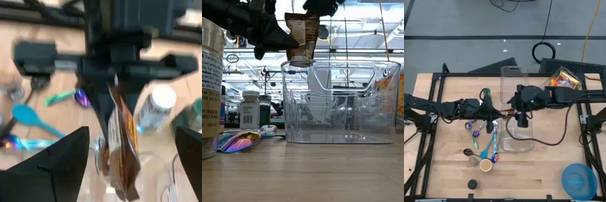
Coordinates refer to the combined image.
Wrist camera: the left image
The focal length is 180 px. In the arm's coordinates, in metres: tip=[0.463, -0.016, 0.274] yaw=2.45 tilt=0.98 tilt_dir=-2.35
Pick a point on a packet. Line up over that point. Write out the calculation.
Packet: pixel (122, 139)
Going straight down, the gripper lands at: (124, 146)
Error right in the picture ≈ -0.002 m
Error up in the picture ≈ 0.006 m
Picture right, in the arm's axes = (cos(yaw), sin(yaw)) = (cos(2.45), sin(2.45)) = (-0.770, 0.638)
Picture up, in the arm's axes = (-sin(yaw), cos(yaw)) = (-0.638, -0.770)
Move = error right × picture right + error up × picture up = -0.002 × (-0.770, 0.638) + 0.006 × (-0.638, -0.770) = (-0.002, -0.006) m
Target = tip + move = (0.463, -0.016) + (-0.002, -0.006) = (0.461, -0.022) m
Distance to move = √((-0.002)² + (-0.006)²) = 0.006 m
Lined up before the move (within 0.02 m)? 0.006 < 0.02, so yes
